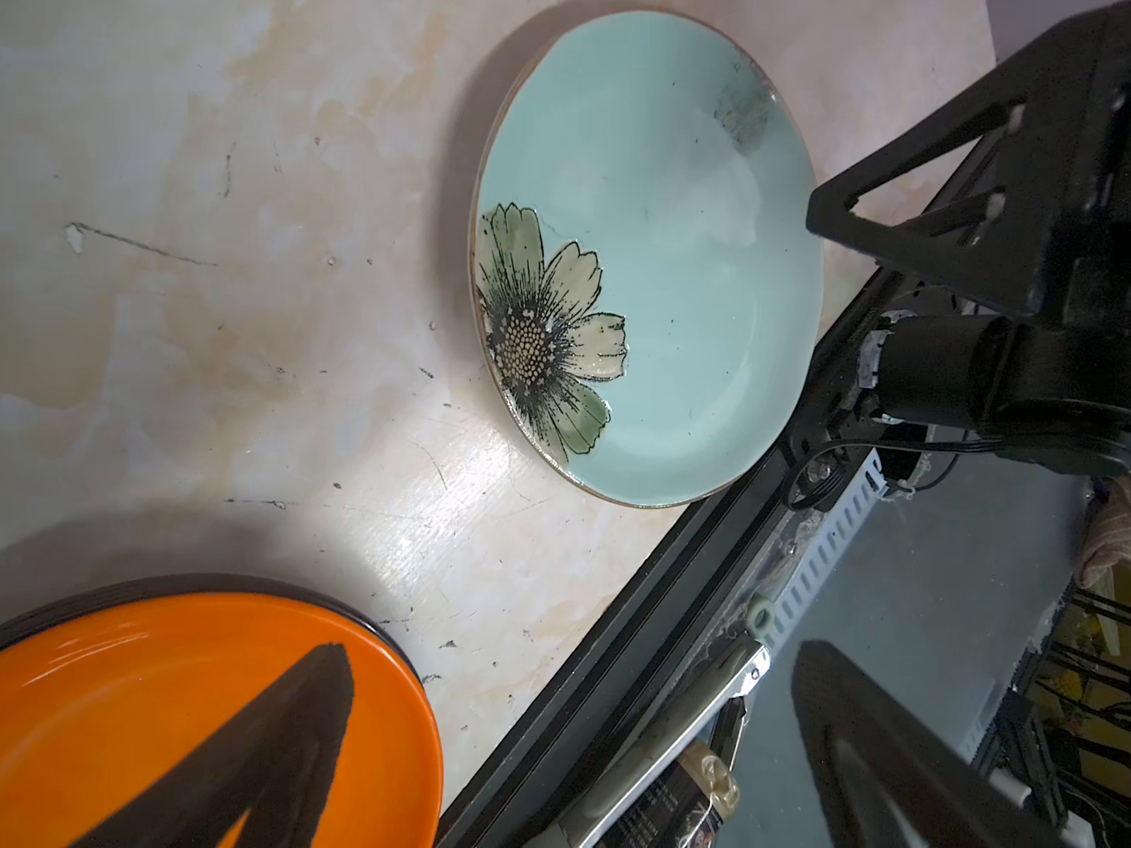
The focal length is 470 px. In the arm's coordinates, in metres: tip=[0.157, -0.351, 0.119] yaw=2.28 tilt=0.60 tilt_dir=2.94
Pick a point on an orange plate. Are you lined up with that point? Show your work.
Orange plate: at (25, 752)
Where the gripper would land if lowered straight down: (428, 514)
Offset right in the image ≈ -0.113 m
Offset up in the image ≈ -0.039 m
Image right, in the arm's axes = (cos(yaw), sin(yaw)) = (cos(2.28), sin(2.28)) = (-0.651, 0.759)
Image up, in the arm's axes = (-sin(yaw), cos(yaw)) = (-0.759, -0.651)
Move = offset right × image right + offset up × image up = -0.113 × (-0.651, 0.759) + (-0.039) × (-0.759, -0.651) = (0.103, -0.060) m
New position = tip + move = (0.157, -0.351) + (0.103, -0.060) = (0.260, -0.411) m
Distance to move = √(0.103² + (-0.060)²) = 0.119 m
Lined up (within 0.02 m)? 0.119 ≥ 0.02, so no
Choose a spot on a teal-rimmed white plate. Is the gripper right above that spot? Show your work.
Teal-rimmed white plate: at (647, 275)
Where the gripper would land if lowered straight down: (428, 514)
Offset right in the image ≈ 0.105 m
Offset up in the image ≈ 0.095 m
Image right, in the arm's axes = (cos(yaw), sin(yaw)) = (cos(2.28), sin(2.28)) = (-0.651, 0.759)
Image up, in the arm's axes = (-sin(yaw), cos(yaw)) = (-0.759, -0.651)
Move = offset right × image right + offset up × image up = 0.105 × (-0.651, 0.759) + 0.095 × (-0.759, -0.651) = (-0.140, 0.018) m
New position = tip + move = (0.157, -0.351) + (-0.140, 0.018) = (0.017, -0.333) m
Distance to move = √((-0.140)² + 0.018²) = 0.141 m
Lined up (within 0.02 m)? 0.141 ≥ 0.02, so no
